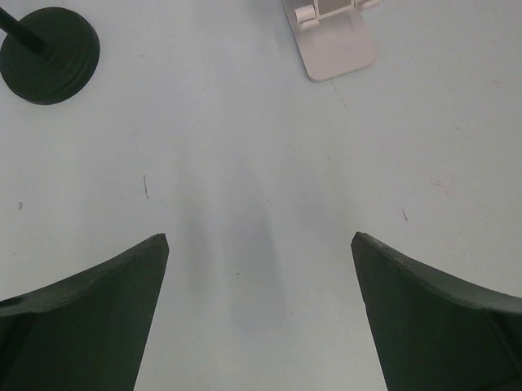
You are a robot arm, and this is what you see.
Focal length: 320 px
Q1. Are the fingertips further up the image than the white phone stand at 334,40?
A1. Nope.

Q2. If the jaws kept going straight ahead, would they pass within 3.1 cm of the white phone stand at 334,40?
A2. nope

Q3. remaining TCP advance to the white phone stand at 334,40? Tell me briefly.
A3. Looks like 22.6 cm.

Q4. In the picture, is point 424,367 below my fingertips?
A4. Yep.

